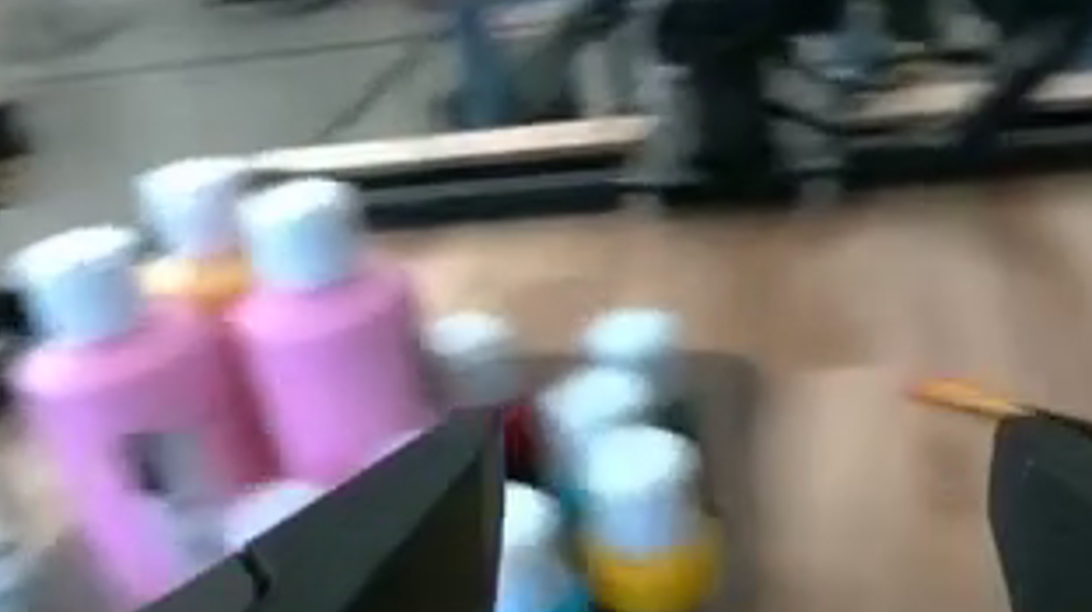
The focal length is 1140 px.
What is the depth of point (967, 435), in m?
0.44
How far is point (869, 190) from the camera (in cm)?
67.2
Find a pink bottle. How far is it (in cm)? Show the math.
Position in the image: (330, 312)
Edges: (246, 356), (411, 299)
Size in the image = sqrt((411 - 246)^2 + (356 - 299)^2) = 175 px
Real size ≈ 4.5 cm
Depth = focal length * real size / size in the image = 1140 * 4.5 / 175 = 29.3 cm
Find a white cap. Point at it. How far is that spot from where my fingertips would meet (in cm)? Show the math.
Where the fingertips would meet: pixel (756, 487), depth ≈ 11.0 cm
White cap: pixel (71, 274), depth ≈ 27.9 cm
Forward = object depth - fingertip depth = 27.9 - 11.0 = 16.9 cm
Right of the fingertips ≈ -15.3 cm
Down from the fingertips ≈ -2.3 cm
Straight-line distance = sqrt(forward^2 + right^2 + down^2) = sqrt(16.9^2 + (-15.3)^2 + (-2.3)^2) = 22.9 cm
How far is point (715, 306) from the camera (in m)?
0.57
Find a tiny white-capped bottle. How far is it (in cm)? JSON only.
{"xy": [649, 526], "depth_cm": 27.3}
